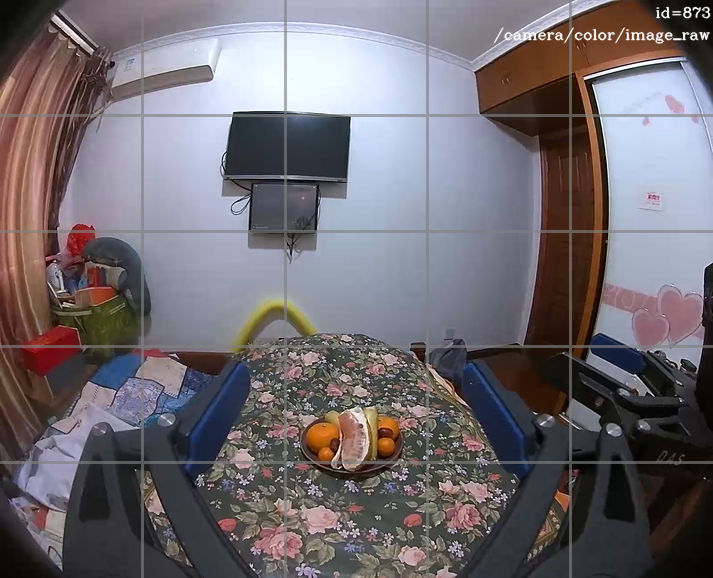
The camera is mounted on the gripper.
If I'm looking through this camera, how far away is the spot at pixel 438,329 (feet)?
6.6 ft.
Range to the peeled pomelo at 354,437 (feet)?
1.3 ft.
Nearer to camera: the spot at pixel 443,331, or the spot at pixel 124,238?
The spot at pixel 124,238.
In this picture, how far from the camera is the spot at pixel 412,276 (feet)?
6.1 ft.
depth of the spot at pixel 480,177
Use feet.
6.0 ft.
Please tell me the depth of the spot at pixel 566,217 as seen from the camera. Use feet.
5.6 ft.
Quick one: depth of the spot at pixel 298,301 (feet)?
5.5 ft.
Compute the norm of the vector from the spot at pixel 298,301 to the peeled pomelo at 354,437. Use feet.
4.4 ft.
